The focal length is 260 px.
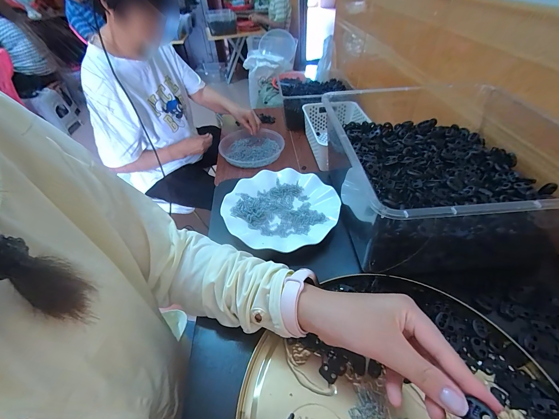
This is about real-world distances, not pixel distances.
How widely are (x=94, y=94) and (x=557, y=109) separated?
41.81 inches

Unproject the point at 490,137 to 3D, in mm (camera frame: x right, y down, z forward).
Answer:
(374, -127, 462)

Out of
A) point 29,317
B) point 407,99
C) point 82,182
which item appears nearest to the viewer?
point 29,317

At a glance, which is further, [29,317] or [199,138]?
[199,138]

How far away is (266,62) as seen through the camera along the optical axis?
1.583 metres

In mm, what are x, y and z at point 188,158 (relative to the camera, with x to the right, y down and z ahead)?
(-367, -206, 1046)

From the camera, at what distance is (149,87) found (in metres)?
0.881

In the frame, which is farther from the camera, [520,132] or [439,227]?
[520,132]

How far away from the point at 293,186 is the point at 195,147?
66.9 centimetres

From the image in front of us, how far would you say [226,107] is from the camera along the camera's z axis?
40.64 inches

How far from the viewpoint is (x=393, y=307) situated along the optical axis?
22.1 centimetres

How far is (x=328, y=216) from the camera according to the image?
40.8 centimetres

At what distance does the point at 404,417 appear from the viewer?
243 millimetres

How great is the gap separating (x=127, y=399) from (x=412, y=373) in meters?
0.209

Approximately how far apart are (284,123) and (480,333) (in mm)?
987

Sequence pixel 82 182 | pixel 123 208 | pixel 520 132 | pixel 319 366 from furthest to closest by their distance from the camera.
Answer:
pixel 520 132
pixel 319 366
pixel 123 208
pixel 82 182

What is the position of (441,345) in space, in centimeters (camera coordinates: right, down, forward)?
(12.5, 10.5, 20.2)

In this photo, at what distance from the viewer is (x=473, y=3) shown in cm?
49.1

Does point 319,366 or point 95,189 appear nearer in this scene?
point 95,189

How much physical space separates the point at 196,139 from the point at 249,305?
896 mm

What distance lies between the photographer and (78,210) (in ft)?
0.672

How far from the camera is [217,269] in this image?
0.284 m

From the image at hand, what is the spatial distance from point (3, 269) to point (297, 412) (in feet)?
0.833
